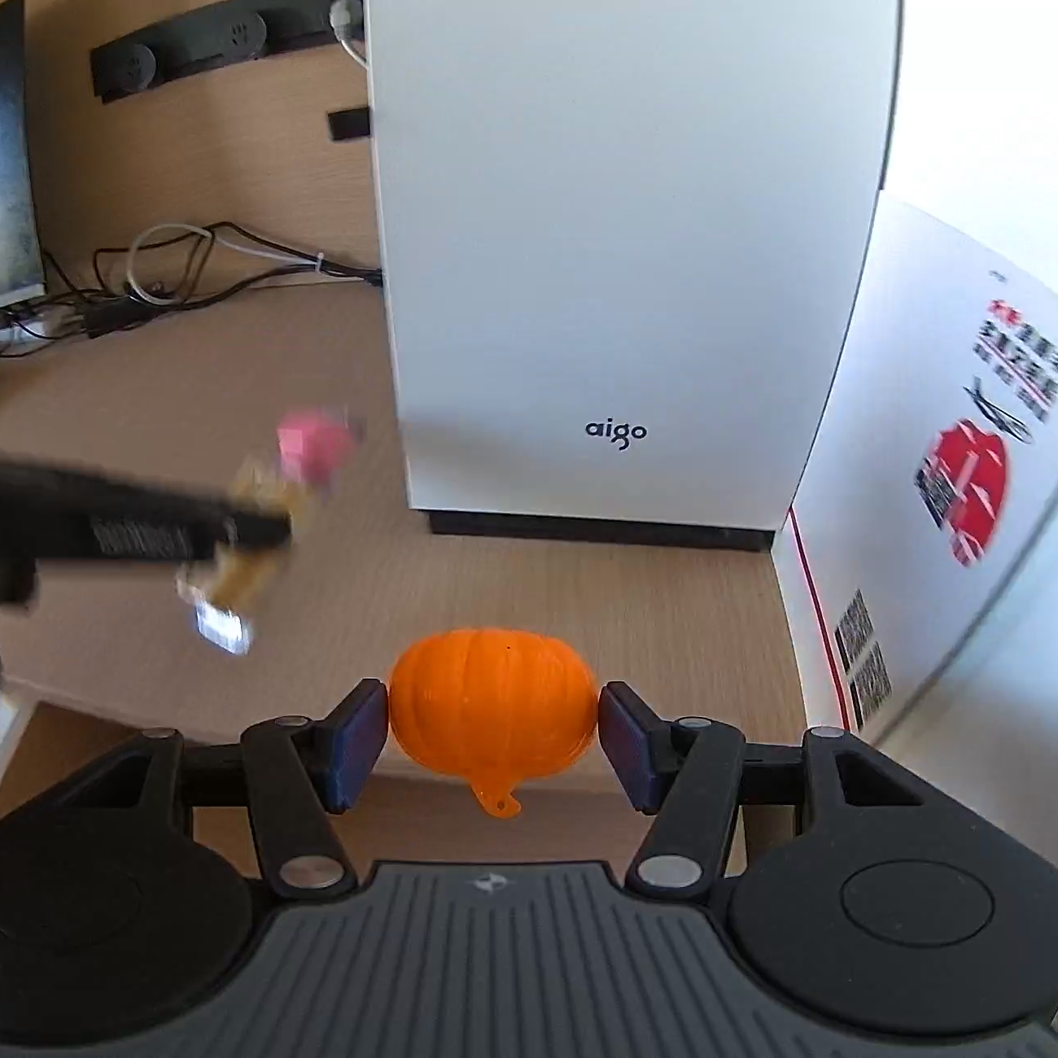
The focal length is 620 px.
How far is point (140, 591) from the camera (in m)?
0.339
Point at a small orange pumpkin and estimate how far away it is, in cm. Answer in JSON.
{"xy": [491, 706], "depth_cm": 12.1}
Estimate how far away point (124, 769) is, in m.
0.075
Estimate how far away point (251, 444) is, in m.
0.437
